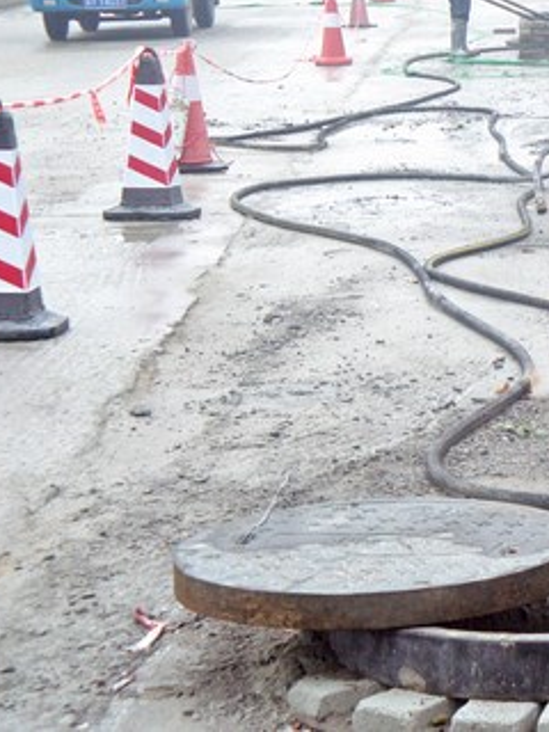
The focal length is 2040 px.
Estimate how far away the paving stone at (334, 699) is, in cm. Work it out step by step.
Edges: (288, 689), (382, 689)
True span ≈ 19.8 cm
Span in pixels = 382 - 288 = 94 px
Depth = focal length * true span / span in pixels = 2040 * 19.8 / 94 = 429.7 cm
